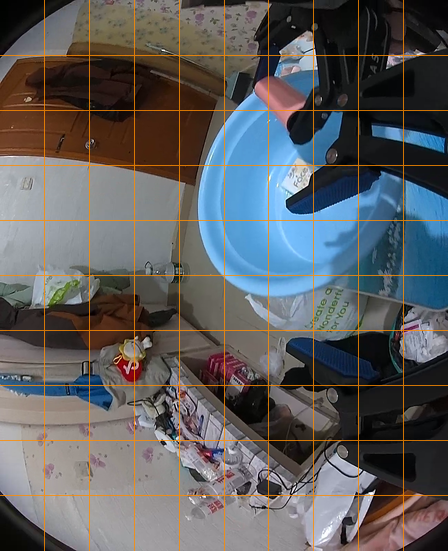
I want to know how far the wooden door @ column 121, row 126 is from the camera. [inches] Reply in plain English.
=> Estimated at 42.9 in.
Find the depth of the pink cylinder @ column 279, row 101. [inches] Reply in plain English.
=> Roughly 4.9 in.
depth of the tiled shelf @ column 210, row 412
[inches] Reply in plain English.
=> Roughly 25.0 in from the viewpoint.
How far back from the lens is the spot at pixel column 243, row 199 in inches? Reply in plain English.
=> That's 11.6 in.
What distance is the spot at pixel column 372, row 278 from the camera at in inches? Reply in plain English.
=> Depth: 7.6 in.
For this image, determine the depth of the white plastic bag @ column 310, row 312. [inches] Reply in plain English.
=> The camera is 22.9 in from the white plastic bag @ column 310, row 312.
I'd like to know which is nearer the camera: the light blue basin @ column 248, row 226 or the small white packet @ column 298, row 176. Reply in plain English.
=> The small white packet sits closer.
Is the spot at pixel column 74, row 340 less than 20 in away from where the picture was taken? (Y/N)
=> N
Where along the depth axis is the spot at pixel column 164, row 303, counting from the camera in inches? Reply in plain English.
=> The spot at pixel column 164, row 303 sits about 67.0 in away.
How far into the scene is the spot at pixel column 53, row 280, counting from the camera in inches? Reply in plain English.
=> Estimated at 29.4 in.
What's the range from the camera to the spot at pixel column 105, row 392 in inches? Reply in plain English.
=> Looks like 26.5 in.
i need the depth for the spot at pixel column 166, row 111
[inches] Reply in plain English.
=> 49.0 in or so.
